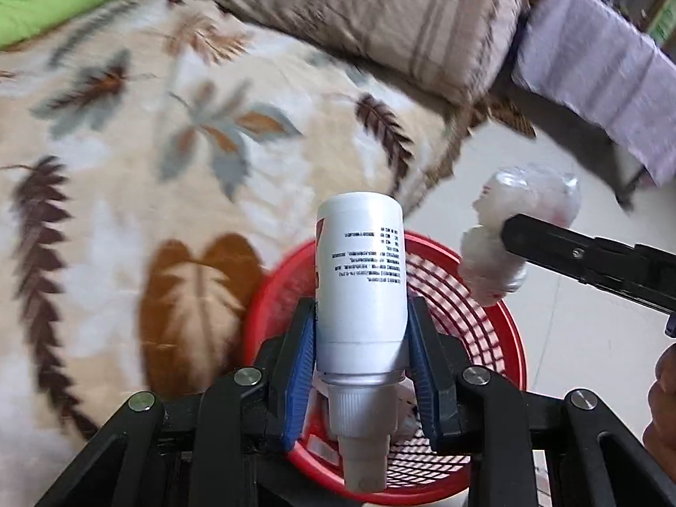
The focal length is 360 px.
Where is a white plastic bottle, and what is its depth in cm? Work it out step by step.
Location: (359, 228)
Opposite edges: (316, 342), (405, 342)
Size in pixels = 405 − 316 = 89 px
True size ≈ 2.7 cm
Depth = focal length × true size ÷ size in pixels = 360 × 2.7 ÷ 89 = 10.9 cm
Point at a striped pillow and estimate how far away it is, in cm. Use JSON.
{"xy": [428, 4], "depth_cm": 42.8}
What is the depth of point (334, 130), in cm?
36.2
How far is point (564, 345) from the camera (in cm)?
84.7
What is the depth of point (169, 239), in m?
0.224
